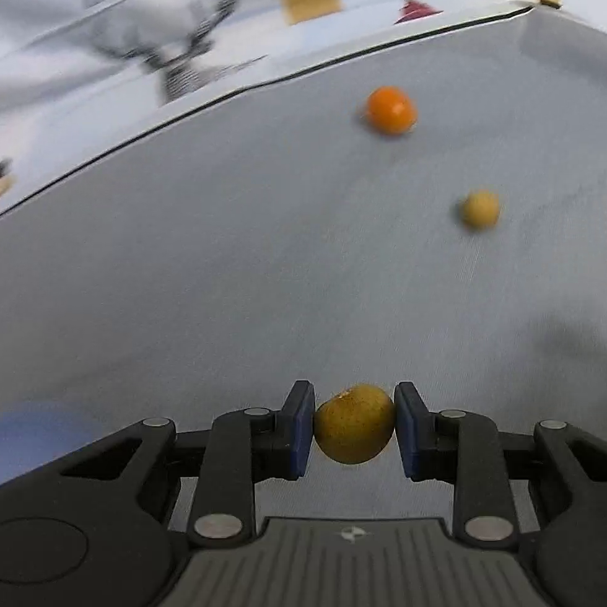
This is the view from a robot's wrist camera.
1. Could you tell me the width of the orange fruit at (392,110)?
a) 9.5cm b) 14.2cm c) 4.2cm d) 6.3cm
c) 4.2cm
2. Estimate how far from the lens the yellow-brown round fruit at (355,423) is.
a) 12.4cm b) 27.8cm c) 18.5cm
a) 12.4cm
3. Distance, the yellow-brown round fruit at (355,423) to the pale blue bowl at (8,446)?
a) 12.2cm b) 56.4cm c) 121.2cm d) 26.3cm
d) 26.3cm
